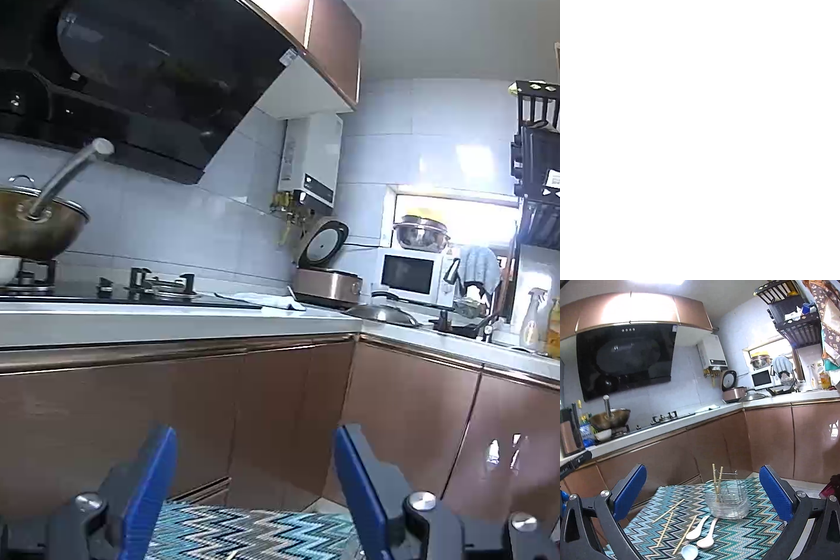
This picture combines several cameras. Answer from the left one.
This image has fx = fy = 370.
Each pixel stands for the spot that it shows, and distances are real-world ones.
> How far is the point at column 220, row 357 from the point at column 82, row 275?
It's about 585 mm.
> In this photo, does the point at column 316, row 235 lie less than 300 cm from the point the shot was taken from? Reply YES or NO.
YES
